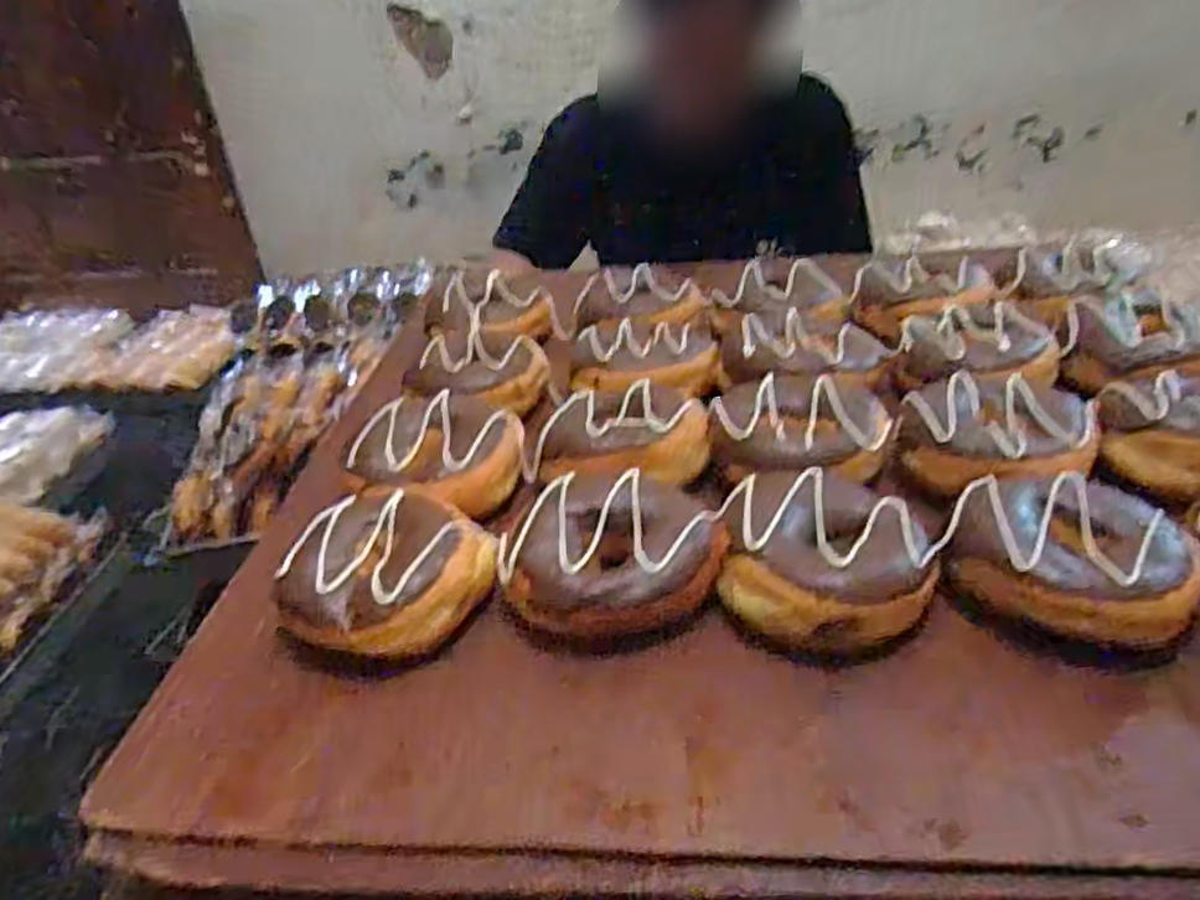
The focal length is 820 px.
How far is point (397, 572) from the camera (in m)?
0.364
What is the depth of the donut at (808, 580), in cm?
37.4
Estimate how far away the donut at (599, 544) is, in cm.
38.3
